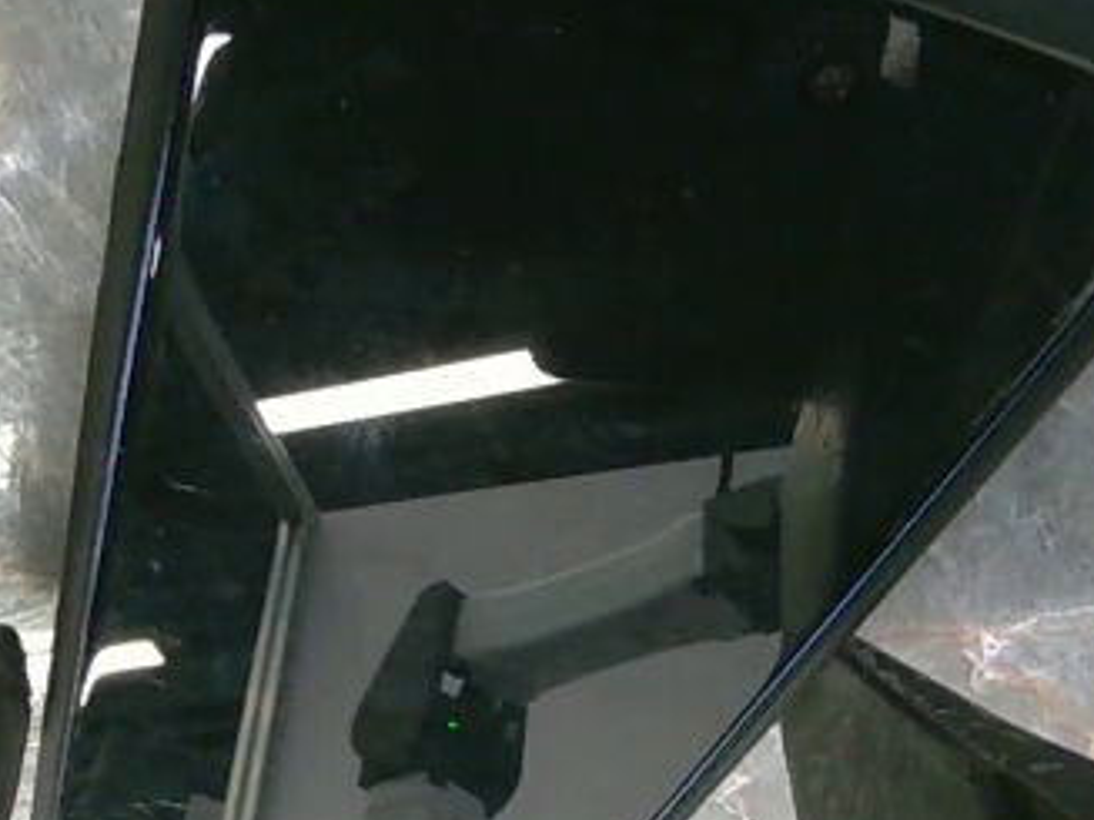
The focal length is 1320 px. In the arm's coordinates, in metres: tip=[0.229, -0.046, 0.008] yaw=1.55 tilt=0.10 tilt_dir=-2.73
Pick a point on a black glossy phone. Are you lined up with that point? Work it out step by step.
Black glossy phone: pixel (630, 199)
Going straight down, the gripper lands at: (399, 660)
Error right in the picture ≈ 0.019 m
Error up in the picture ≈ 0.066 m
Picture right, in the arm's axes = (cos(yaw), sin(yaw)) = (cos(1.55), sin(1.55)) = (0.021, 1.000)
Picture up, in the arm's axes = (-sin(yaw), cos(yaw)) = (-1.000, 0.021)
Move = error right * picture right + error up * picture up = 0.019 * (0.021, 1.000) + 0.066 * (-1.000, 0.021) = (-0.066, 0.020) m
Target = tip + move = (0.229, -0.046) + (-0.066, 0.020) = (0.163, -0.026) m
Distance to move = sqrt((-0.066)^2 + 0.020^2) = 0.069 m
Lined up (within 0.02 m)? 0.069 >= 0.02, so no
